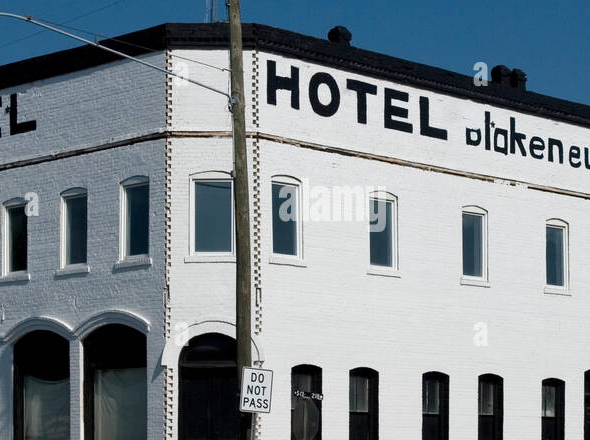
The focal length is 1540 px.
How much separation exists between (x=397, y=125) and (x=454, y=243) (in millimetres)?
3199

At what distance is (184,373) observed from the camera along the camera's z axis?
3149cm

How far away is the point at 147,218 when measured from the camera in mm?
32405

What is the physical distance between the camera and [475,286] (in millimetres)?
36381

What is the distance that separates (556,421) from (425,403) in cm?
500

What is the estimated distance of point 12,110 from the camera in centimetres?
3576

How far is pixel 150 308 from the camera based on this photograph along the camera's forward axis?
31.9 meters

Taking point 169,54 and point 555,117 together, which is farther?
point 555,117

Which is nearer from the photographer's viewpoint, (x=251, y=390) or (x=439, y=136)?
(x=251, y=390)

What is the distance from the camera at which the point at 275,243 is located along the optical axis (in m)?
32.3

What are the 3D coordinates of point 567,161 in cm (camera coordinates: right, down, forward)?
(695, -149, 3910)

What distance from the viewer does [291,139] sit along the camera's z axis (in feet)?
107

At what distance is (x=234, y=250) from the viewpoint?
31.2m

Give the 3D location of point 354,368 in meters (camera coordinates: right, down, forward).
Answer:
(1.31, 3.24, 33.51)

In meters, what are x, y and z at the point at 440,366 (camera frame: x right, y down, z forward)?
(3.36, 3.38, 35.37)

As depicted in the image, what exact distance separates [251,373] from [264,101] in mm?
9057

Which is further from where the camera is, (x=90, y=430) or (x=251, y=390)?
(x=90, y=430)

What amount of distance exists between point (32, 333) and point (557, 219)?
526 inches

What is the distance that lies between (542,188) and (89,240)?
38.4ft

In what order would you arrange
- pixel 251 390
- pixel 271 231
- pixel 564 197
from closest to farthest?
pixel 251 390 → pixel 271 231 → pixel 564 197

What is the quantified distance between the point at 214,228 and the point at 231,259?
31.9 inches

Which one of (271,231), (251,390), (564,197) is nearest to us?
(251,390)

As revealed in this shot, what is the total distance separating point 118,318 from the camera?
1283 inches
